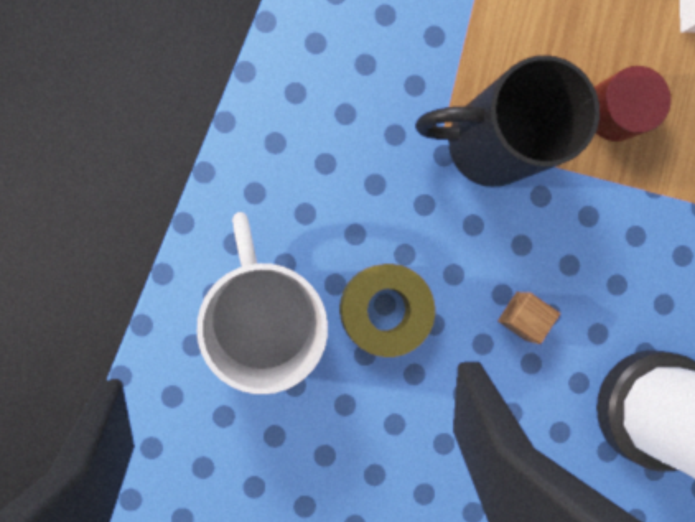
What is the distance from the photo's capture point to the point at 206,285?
463 mm

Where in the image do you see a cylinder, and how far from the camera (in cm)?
(631,102), 47.9 cm

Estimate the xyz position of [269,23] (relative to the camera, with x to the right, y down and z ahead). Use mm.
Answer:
(-59, -178, 475)

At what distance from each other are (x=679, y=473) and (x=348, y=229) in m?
0.322

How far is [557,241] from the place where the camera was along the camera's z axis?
501 mm

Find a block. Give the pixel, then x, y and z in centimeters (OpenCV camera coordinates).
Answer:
[529,316], at (13.1, 4.1, 46.7)

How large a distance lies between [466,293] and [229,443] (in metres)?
0.212

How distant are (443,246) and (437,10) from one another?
0.591 ft

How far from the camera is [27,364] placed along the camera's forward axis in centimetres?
121.0

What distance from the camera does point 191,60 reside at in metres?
1.273

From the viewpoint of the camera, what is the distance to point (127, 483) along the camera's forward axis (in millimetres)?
450

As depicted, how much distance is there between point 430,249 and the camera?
48.7cm

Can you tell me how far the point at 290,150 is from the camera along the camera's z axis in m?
0.474

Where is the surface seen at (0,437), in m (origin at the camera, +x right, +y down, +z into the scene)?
(-0.691, 0.351, 1.198)

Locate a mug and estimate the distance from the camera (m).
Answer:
(261, 323), 0.463 m

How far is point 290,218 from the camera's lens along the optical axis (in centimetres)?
47.3
